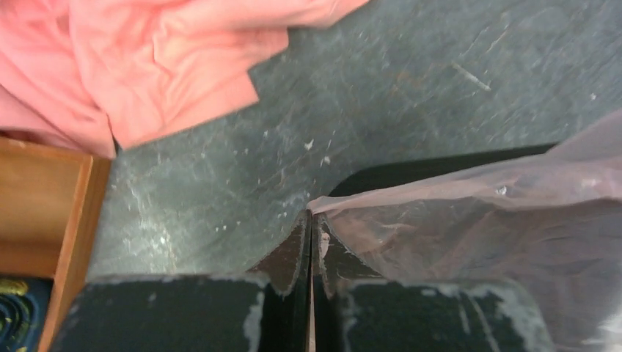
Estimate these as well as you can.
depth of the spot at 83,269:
26 cm
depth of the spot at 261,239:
32 cm
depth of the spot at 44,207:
26 cm
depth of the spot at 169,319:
3 cm
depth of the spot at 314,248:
10 cm
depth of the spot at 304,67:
33 cm
